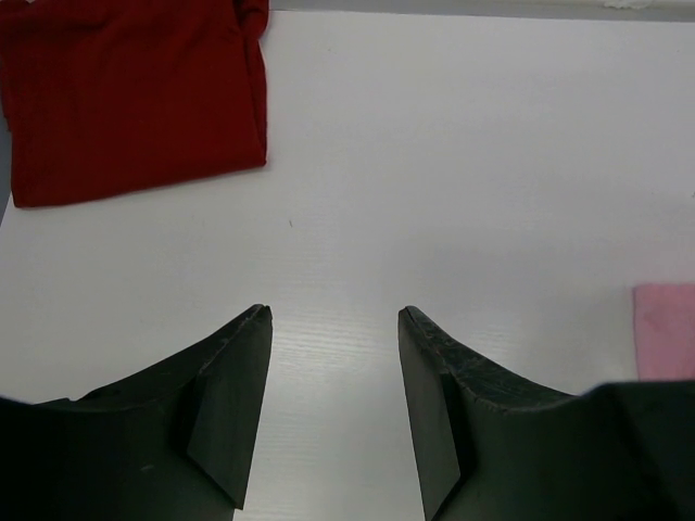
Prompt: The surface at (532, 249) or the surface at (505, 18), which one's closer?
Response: The surface at (532, 249)

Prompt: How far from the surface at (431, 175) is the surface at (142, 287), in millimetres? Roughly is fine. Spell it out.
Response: Two hundred eighty millimetres

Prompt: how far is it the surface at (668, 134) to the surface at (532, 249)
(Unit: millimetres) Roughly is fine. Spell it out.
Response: One hundred seventy-seven millimetres

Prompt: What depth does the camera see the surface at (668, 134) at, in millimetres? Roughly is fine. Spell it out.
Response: Three hundred ninety-three millimetres

